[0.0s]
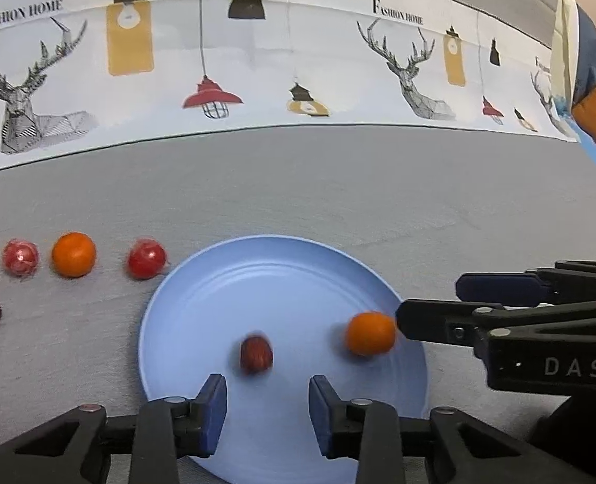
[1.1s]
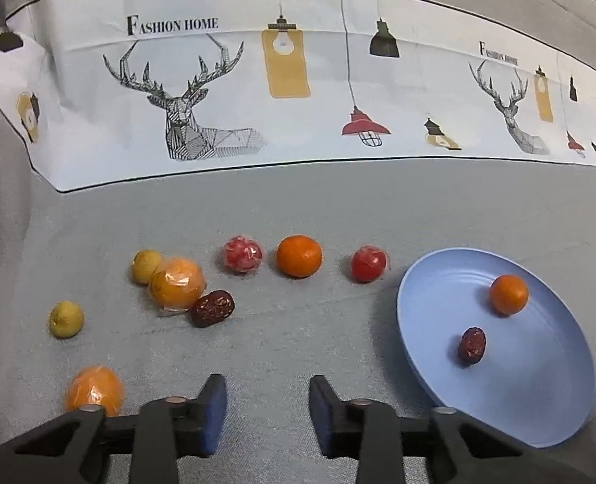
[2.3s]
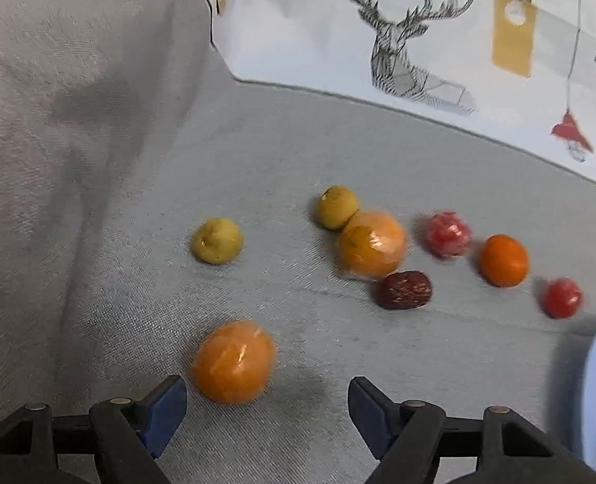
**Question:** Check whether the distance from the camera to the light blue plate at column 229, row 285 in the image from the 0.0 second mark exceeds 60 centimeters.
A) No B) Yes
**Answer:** A

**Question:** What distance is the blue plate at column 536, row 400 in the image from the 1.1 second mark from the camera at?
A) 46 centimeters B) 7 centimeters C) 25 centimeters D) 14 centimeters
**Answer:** C

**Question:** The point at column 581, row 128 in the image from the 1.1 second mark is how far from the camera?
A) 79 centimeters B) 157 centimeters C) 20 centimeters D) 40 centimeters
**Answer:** A

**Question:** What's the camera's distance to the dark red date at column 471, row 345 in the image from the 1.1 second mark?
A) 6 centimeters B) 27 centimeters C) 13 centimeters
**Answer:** B

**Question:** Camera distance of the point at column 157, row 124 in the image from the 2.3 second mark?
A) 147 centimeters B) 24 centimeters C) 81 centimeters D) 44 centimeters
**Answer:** B

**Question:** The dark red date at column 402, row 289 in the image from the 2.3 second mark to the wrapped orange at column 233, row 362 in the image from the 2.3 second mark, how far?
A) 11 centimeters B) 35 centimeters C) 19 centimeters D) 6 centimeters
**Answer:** A

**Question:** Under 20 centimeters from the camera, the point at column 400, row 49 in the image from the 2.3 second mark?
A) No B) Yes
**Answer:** A

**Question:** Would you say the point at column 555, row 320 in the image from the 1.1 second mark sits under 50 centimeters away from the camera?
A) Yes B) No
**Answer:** A

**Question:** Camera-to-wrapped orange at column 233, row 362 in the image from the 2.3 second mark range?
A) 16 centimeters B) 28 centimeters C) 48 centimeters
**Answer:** A

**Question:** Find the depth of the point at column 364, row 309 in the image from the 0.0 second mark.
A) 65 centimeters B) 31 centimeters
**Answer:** B

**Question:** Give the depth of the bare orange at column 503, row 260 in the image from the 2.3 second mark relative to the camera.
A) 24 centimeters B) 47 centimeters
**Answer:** A

